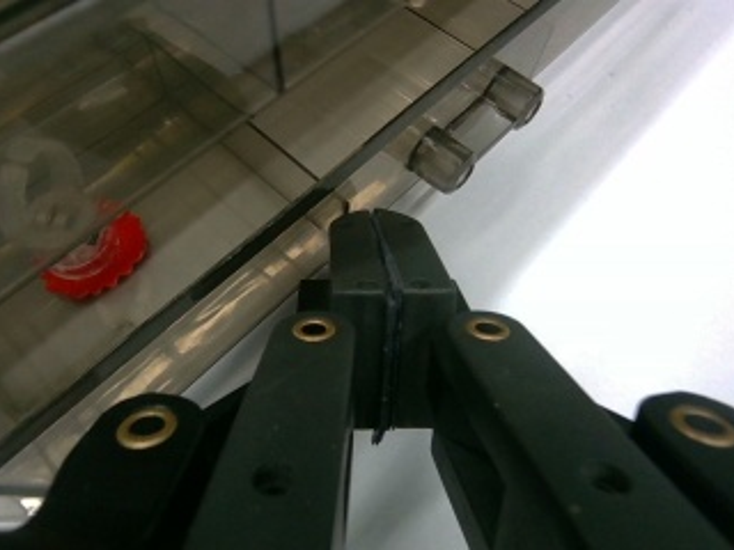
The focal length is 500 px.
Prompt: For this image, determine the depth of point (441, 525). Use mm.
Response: 94 millimeters, roughly.

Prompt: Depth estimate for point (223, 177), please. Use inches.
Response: About 4.7 inches.

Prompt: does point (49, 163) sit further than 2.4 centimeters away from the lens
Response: yes

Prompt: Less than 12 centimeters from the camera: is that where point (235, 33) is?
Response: yes

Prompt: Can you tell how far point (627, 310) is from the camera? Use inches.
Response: Roughly 4.6 inches.

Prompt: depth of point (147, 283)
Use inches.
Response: It's 4.2 inches away.

